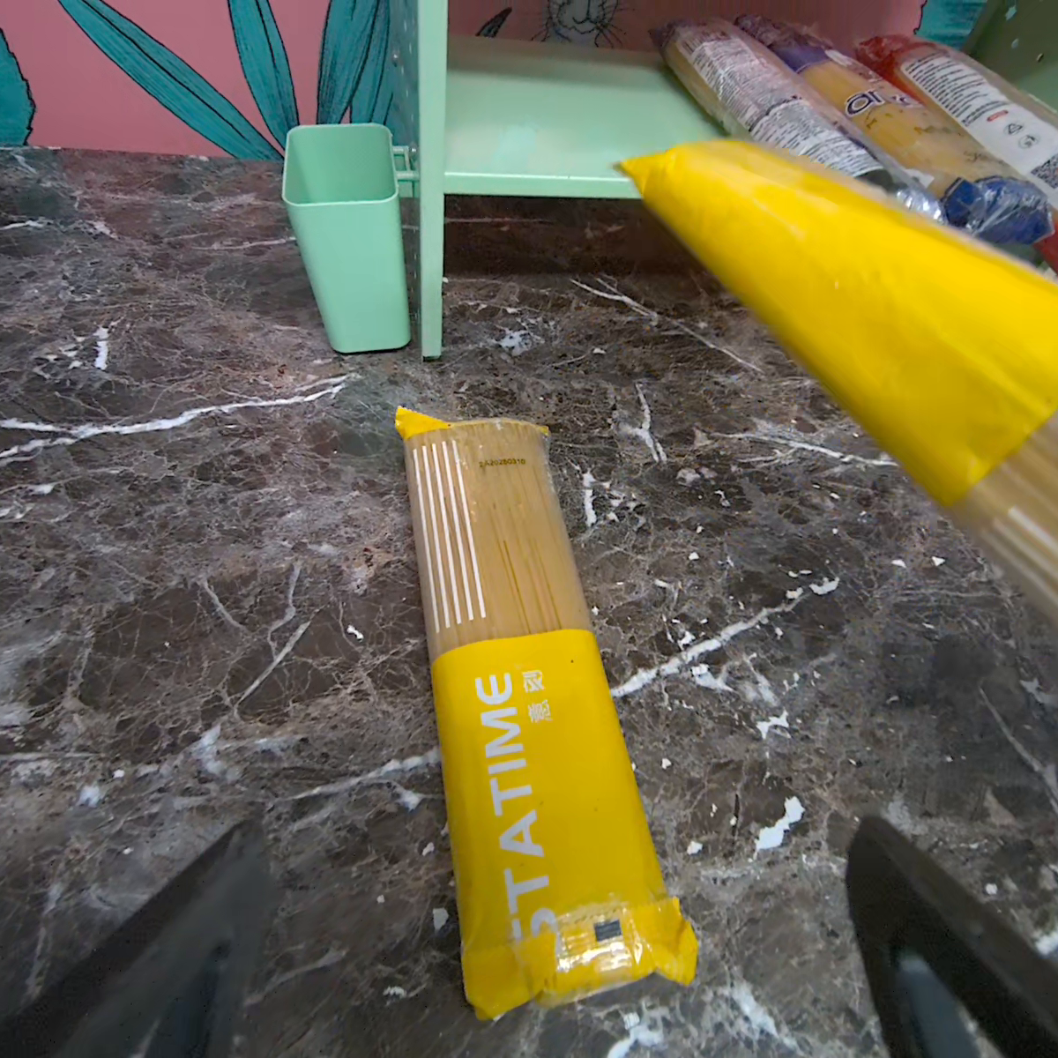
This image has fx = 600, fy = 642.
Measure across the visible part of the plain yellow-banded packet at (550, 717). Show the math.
Actual size ≈ 25.4 cm
Opposite edges: (515, 421), (584, 995)
Apparent size = sqrt((584 - 515)^2 + (995 - 421)^2) = 578 px
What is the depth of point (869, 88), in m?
0.389
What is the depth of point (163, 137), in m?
0.544
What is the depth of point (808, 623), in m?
0.333
